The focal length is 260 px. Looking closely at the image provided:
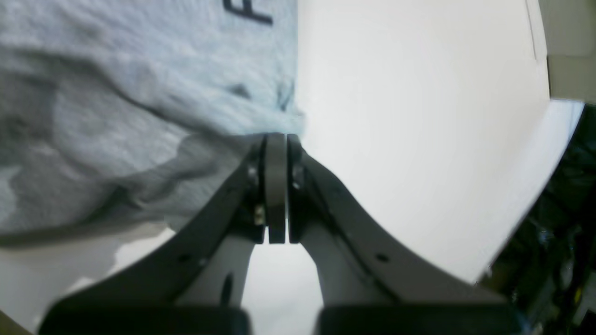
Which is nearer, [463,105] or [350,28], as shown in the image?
[350,28]

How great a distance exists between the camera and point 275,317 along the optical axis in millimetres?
288

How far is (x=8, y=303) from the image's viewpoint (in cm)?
16.2

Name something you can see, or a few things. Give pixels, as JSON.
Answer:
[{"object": "T-shirt", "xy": [116, 93]}]

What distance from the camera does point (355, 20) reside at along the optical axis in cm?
25.0

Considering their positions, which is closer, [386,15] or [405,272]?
[405,272]

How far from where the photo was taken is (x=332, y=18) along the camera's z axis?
23.6cm

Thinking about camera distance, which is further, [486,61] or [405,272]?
[486,61]

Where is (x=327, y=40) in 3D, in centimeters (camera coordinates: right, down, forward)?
(2.6, -11.9, 23.8)

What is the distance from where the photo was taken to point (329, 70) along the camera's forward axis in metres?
0.247

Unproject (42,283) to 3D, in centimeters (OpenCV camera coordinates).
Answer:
(-17.1, 7.7, 16.6)

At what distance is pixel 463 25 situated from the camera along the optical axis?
33.6cm

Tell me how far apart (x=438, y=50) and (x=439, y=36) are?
0.050ft

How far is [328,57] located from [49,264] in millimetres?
268

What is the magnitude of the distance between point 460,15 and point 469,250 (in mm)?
419

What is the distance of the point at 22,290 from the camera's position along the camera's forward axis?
163 mm

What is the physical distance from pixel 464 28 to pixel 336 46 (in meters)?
0.219

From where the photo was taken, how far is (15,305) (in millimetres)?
164
